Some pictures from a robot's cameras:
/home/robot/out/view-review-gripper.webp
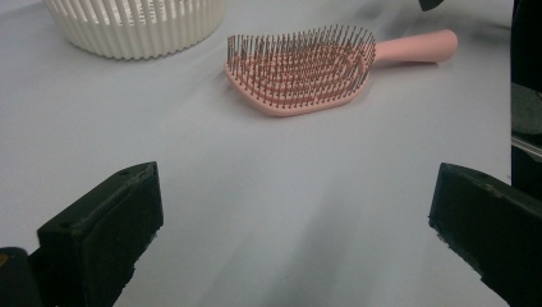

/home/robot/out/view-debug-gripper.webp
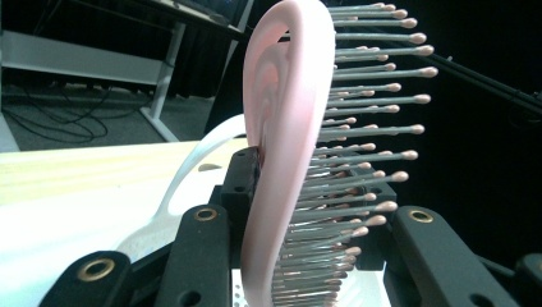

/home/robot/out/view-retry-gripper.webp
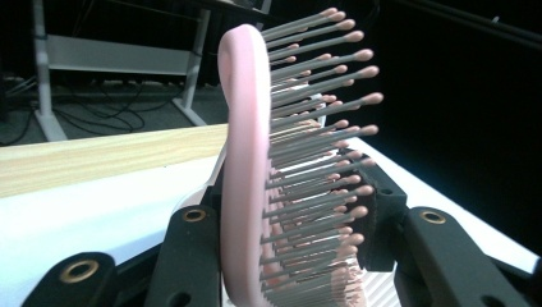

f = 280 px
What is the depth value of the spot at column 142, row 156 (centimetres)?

32.8

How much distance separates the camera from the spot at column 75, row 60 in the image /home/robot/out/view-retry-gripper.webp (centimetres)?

126.5

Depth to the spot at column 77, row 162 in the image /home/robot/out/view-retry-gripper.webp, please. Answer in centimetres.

28.8

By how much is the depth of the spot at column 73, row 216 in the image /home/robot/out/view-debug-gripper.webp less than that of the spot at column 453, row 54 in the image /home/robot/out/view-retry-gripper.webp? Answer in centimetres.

78.7

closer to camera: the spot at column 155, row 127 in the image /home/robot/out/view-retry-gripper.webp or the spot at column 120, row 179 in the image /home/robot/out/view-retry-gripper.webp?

spot at column 120, row 179 in the image /home/robot/out/view-retry-gripper.webp

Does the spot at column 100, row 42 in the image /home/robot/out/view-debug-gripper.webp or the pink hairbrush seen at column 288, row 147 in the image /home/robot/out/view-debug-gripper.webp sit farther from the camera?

spot at column 100, row 42 in the image /home/robot/out/view-debug-gripper.webp

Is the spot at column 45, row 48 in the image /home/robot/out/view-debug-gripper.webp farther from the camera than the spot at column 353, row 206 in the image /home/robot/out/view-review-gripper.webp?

yep

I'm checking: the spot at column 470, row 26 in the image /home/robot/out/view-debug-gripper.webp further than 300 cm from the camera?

nope

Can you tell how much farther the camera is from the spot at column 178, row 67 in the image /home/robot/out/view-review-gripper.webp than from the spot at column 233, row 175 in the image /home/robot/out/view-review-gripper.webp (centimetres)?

5.8

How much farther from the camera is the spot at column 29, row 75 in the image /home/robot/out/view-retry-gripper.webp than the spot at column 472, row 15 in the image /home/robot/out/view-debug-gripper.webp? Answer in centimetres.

39.3

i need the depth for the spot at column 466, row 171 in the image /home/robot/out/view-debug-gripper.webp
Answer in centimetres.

108.7

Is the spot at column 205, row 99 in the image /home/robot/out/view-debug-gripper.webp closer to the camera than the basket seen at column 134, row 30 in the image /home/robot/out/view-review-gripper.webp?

nope

